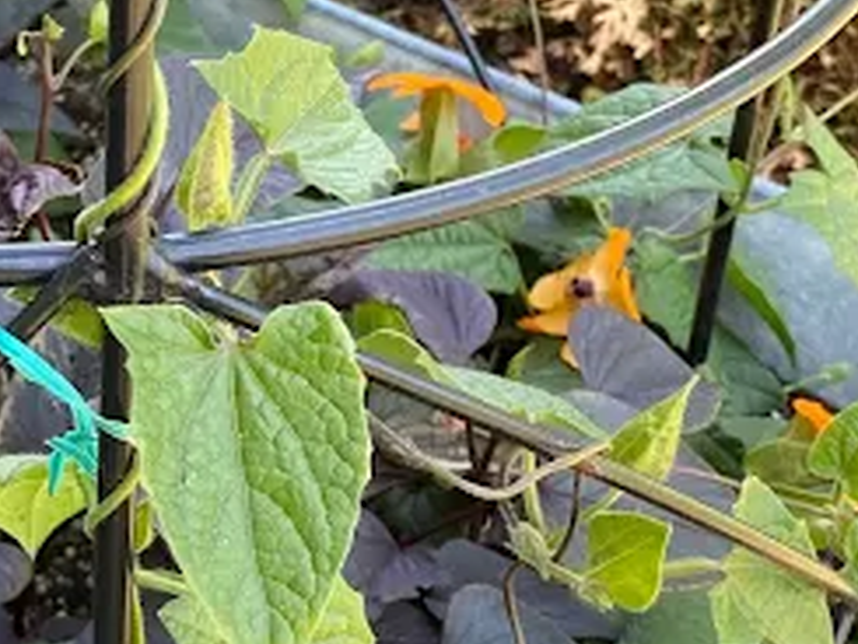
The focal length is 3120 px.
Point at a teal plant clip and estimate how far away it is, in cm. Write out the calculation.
Location: (71, 400)
Opposite edges: (1, 327), (96, 467)
Size in pixels = sqrt((96 - 1)**2 + (467 - 327)**2) = 169 px
Real size ~ 3.1 cm
Distance = focal length * real size / size in pixels = 3120 * 3.1 / 169 = 57.2 cm
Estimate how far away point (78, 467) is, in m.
0.580
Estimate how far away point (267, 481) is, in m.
0.515
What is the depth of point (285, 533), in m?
0.511
